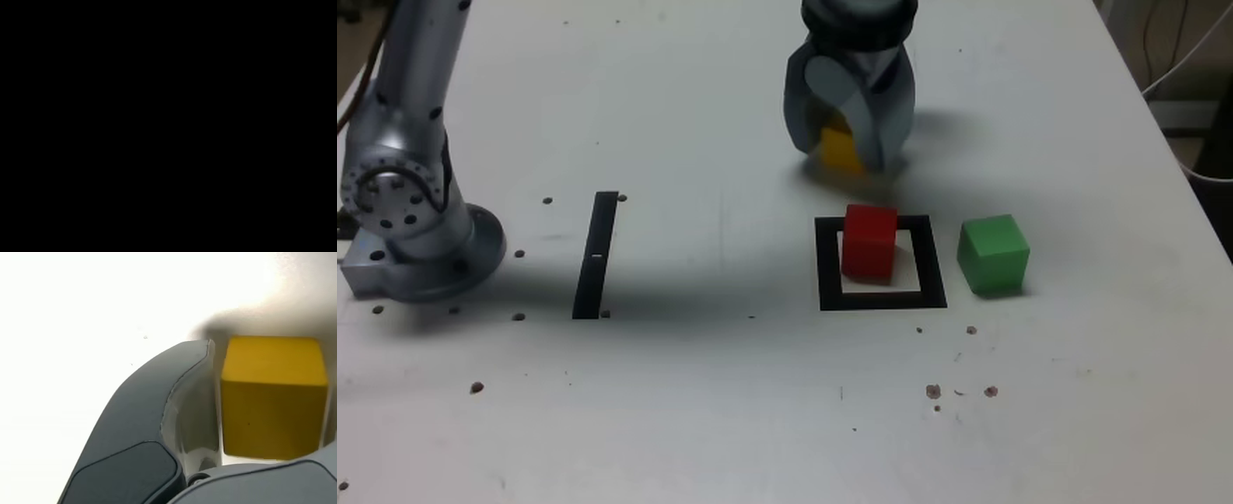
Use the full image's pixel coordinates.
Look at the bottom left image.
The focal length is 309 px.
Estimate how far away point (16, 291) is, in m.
0.16
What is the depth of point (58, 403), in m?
0.20
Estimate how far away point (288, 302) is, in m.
0.14
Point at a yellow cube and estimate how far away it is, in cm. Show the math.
Location: (274, 397)
Edge pixels: (221, 396), (325, 399)
Span in pixels = √((325 - 221)² + (399 - 396)²) = 104 px
Actual span ≈ 3.8 cm
Depth = focal length · actual span / span in pixels = 309 · 3.8 / 104 = 11.3 cm
